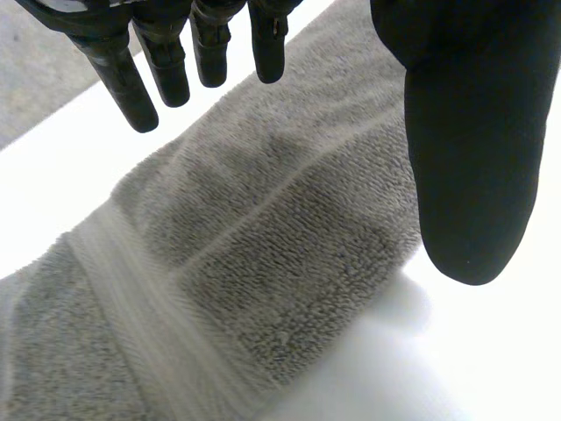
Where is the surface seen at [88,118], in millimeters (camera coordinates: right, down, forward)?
(-252, -123, 446)

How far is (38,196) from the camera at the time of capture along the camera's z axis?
35.0cm

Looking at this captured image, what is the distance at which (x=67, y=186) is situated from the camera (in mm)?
340

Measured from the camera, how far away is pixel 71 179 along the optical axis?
34.7cm

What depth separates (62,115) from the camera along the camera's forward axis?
497mm

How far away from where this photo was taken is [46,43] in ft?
1.592

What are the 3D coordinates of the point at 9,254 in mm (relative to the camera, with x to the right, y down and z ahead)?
(-236, 36, 296)

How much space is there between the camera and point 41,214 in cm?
32.2

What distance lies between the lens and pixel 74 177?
1.140 ft

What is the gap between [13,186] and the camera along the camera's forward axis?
1.283 feet

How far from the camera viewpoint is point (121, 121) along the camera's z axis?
395 mm
